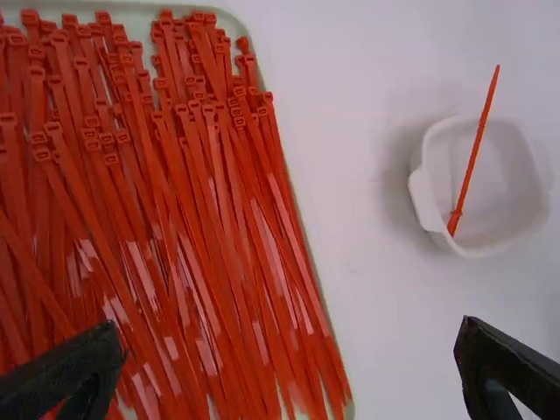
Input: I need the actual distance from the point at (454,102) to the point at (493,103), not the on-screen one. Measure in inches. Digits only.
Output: 3.1
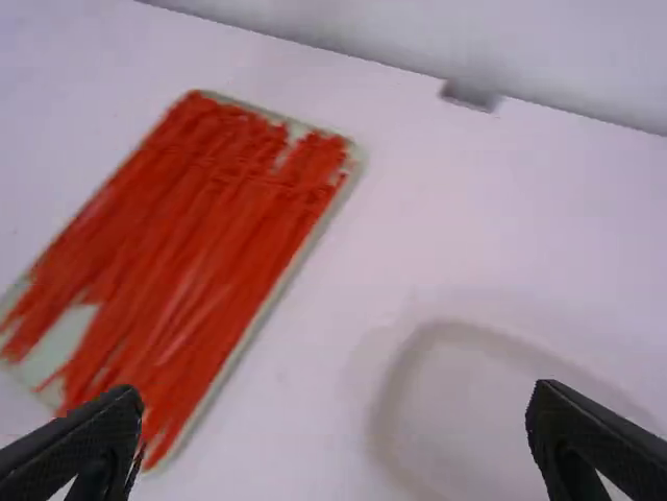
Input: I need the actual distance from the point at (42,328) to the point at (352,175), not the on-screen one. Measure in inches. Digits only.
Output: 13.7
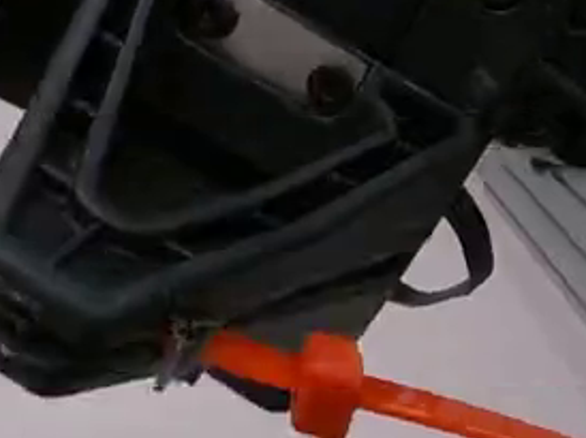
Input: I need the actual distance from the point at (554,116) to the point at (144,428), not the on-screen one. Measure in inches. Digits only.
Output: 22.3
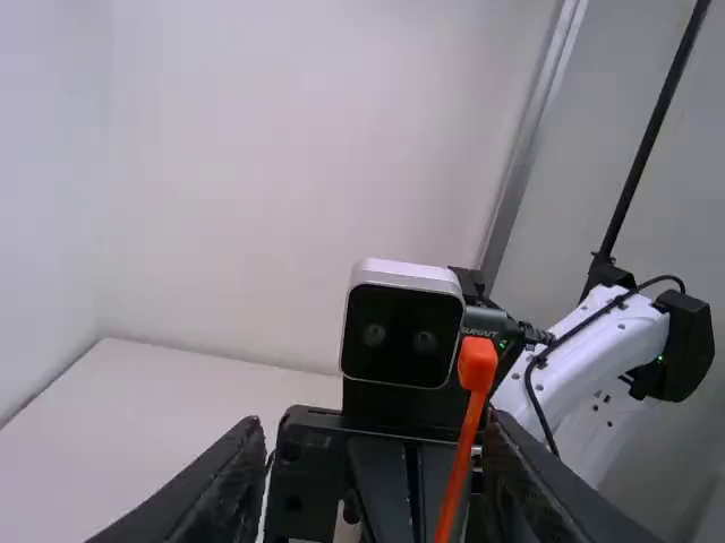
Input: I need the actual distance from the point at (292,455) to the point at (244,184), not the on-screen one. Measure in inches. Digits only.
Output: 31.7
